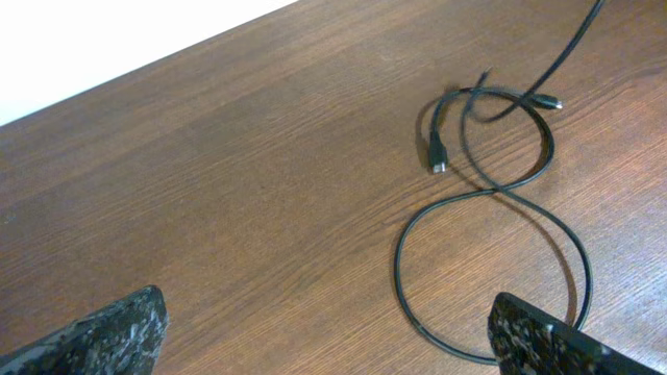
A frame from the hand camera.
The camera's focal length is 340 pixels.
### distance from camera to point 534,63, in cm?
46.9

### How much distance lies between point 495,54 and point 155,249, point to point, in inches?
20.2

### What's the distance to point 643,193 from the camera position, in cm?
36.9

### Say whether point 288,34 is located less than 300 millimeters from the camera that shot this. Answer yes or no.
No.

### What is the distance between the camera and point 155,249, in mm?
377

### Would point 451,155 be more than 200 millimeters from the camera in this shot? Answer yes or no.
Yes.

